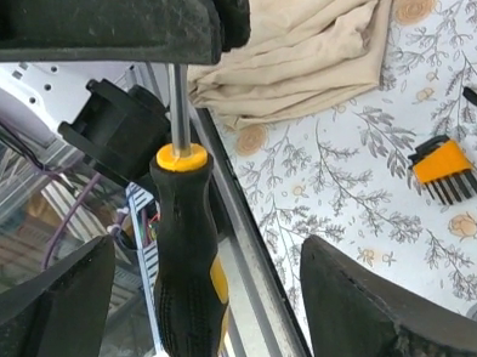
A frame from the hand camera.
Relative to the gripper, how far over to the left or right is the black-and-yellow screwdriver? (Unit: millimeters)
left 4 millimetres
